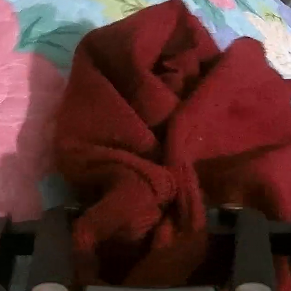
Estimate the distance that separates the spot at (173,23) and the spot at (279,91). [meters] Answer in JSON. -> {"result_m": 0.069}
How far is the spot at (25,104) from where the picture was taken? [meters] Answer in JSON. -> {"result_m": 0.163}
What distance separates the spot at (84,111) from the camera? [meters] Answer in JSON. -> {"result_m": 0.141}
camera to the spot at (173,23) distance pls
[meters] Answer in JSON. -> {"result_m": 0.186}
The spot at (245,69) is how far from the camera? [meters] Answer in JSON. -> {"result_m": 0.172}
